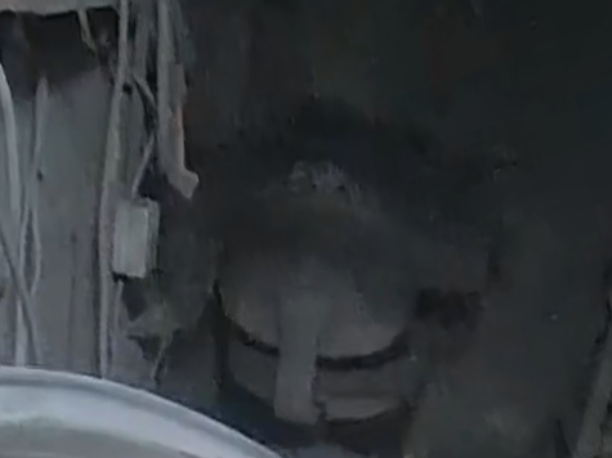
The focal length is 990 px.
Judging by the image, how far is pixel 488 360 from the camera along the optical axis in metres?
2.074

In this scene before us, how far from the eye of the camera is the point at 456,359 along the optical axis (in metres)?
2.043

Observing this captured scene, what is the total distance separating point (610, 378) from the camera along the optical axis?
1.957 m

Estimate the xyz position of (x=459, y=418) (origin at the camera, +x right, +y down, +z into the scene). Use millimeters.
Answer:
(323, 401, 2070)

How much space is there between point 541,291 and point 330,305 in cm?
50.2

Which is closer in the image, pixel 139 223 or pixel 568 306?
pixel 139 223

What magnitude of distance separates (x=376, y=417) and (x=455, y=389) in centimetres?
18.7

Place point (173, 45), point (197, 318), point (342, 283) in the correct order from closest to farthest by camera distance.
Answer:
point (173, 45) < point (197, 318) < point (342, 283)

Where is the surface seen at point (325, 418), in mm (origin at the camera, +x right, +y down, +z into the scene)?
(38, 376, 1944)

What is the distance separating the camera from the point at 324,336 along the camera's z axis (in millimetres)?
1858

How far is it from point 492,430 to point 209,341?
72.6 centimetres

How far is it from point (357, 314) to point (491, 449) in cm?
47.0

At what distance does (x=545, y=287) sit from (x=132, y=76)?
1132 millimetres

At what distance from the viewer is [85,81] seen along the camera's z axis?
44.66 inches

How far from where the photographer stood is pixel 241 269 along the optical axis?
5.525 ft

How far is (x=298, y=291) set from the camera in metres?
1.774

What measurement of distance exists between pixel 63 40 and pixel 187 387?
0.815 m

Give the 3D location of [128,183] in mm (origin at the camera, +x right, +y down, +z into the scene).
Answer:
(-242, -62, 1345)

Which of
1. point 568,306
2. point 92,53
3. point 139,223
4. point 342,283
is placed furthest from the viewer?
point 568,306

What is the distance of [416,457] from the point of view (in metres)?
2.054

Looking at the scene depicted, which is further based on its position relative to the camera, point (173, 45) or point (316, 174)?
point (316, 174)

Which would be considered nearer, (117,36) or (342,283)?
(117,36)

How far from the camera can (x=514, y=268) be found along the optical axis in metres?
2.007
